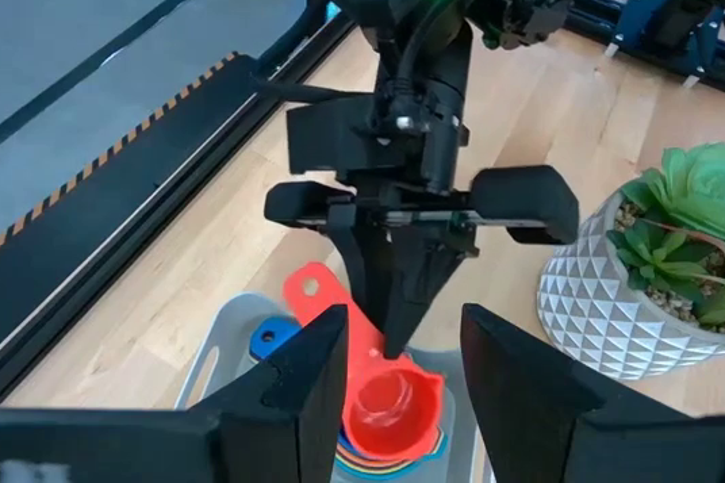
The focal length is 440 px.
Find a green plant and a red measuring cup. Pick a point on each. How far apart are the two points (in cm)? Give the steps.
Green plant: at (660, 259), depth ~ 27.6 cm
Red measuring cup: at (392, 406), depth ~ 28.0 cm
Gap in the image plane ~ 19.5 cm
Depth gap = 28.0 - 27.6 = 0.4 cm
Distance = sqrt(gap in the image plane**2 + depth gap**2) = sqrt(19.5**2 + 0.4**2) = 19.5 cm
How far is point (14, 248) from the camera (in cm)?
127.2
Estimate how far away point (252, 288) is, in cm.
39.0
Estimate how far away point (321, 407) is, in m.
0.071
